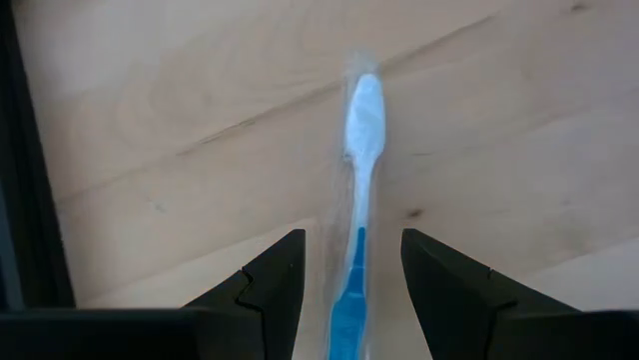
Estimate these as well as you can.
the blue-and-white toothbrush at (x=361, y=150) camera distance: 120 mm.
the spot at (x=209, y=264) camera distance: 128 mm.
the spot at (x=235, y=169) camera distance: 130 mm.
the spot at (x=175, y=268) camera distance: 130 mm.
